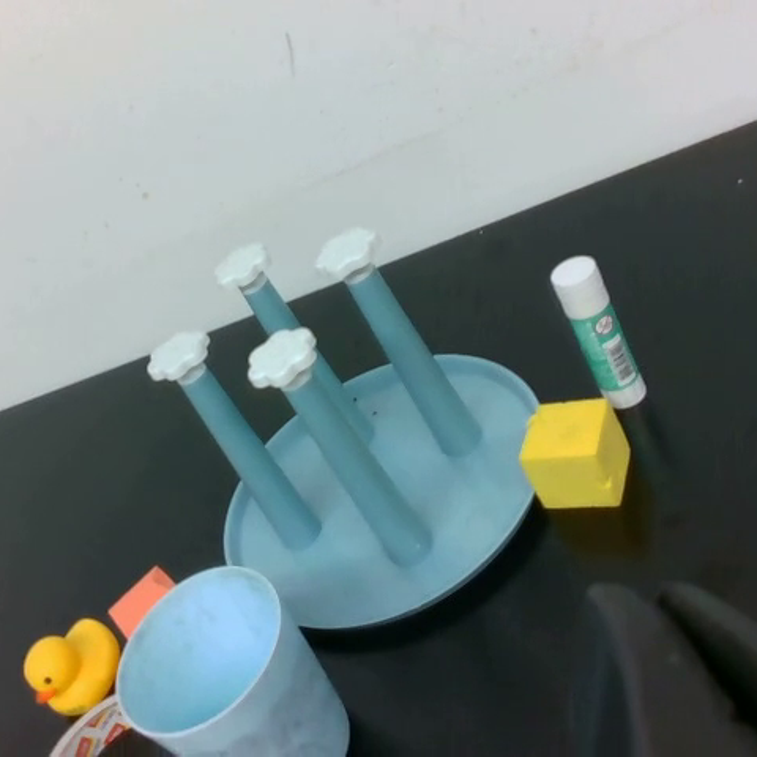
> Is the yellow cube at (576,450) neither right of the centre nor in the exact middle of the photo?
no
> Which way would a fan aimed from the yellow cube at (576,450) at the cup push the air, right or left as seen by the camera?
left
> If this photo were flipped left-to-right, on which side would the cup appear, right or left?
right
